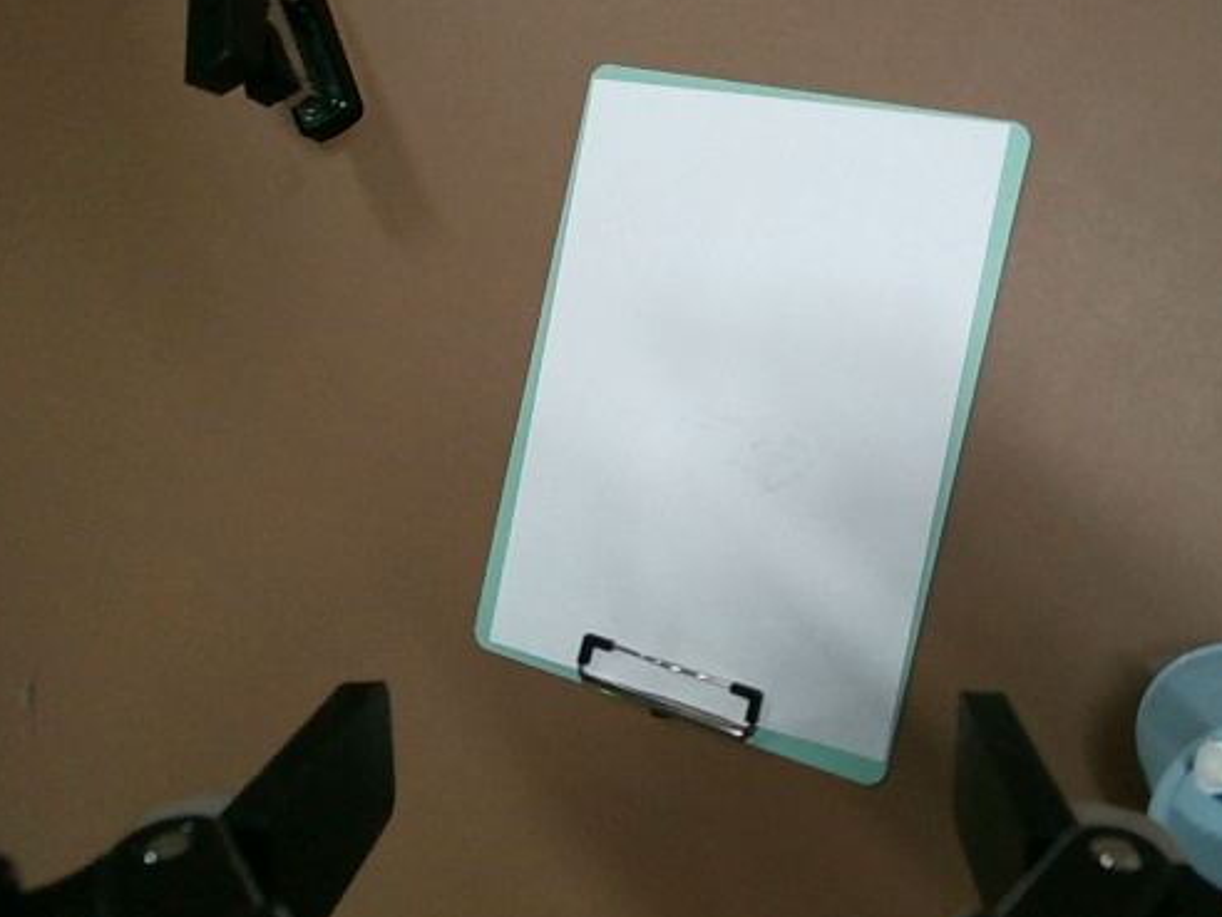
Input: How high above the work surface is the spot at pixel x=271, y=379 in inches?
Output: 0.0 inches
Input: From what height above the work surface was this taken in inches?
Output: 17.5 inches
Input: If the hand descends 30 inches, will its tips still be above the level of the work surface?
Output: no
